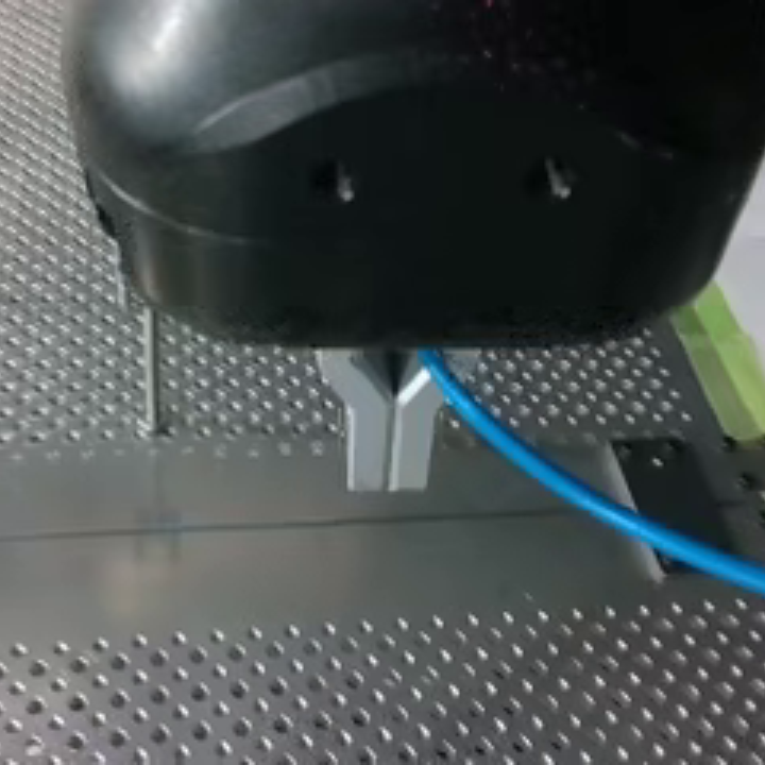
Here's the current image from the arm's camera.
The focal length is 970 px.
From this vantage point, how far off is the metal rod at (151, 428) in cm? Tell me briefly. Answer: Estimated at 59.6 cm.
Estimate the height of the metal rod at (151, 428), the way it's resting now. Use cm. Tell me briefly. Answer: It stands 7.4 cm high.
